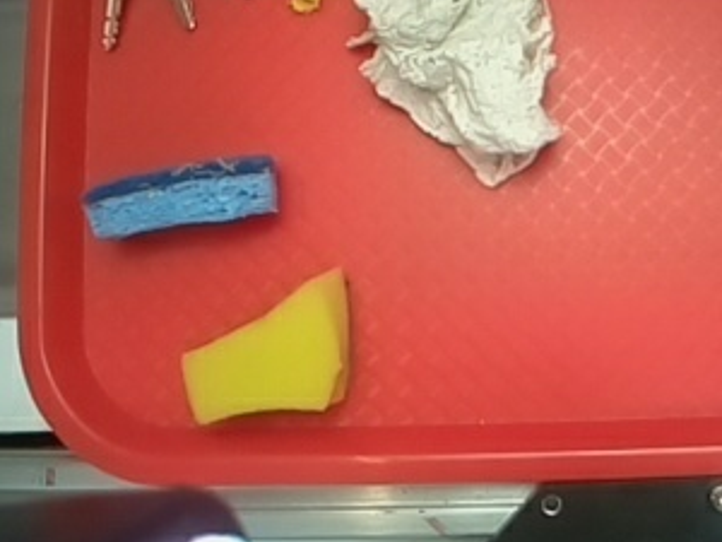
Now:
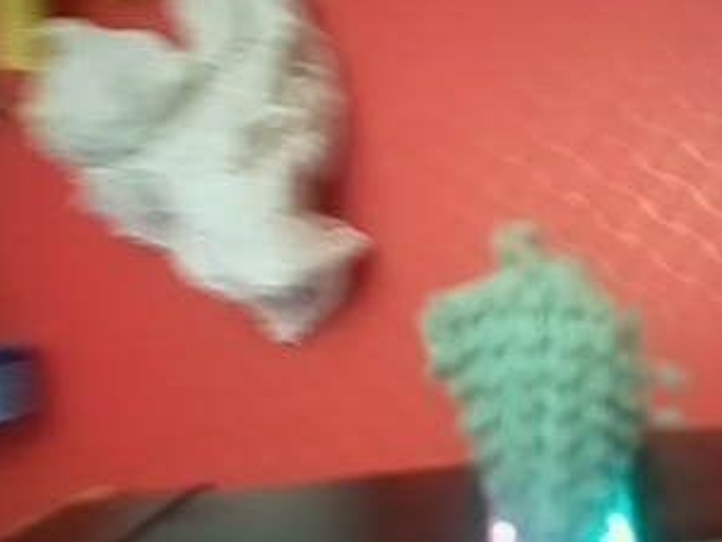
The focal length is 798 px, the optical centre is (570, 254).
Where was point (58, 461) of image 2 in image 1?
[299, 247]
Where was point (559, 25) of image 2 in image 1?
[696, 14]
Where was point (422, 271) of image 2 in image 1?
[590, 154]
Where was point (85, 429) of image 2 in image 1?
[323, 227]
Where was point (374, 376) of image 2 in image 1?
[548, 217]
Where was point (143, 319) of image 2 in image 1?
[378, 156]
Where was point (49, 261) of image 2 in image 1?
[302, 103]
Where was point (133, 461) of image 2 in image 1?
[362, 253]
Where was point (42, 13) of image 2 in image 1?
out of view
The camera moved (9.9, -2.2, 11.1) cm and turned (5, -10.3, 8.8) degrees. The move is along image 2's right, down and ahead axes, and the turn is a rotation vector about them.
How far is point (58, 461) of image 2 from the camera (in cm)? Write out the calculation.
In image 1: (299, 247)
Lens distortion: too large to triangulate
Estimated depth ≈ 21.9 cm
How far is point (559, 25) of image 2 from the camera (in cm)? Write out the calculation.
In image 1: (696, 14)
Lens distortion: small
Without the rotation = (696, 14) rotated by (-5, 10.3, -8.8) degrees = (809, 52)
Parallax in x = 809 - 559 = 250 px
Pixels from centre = 809 - 570 = 239 px
Depth = (focal length * move right - pixels from centre * move ahead) / parallax = (798 * 9.9 - 239 * 11.1) / 250 = (7900.2 - 2652.9) / 250 = 5247.3 / 250 = 21.0 cm
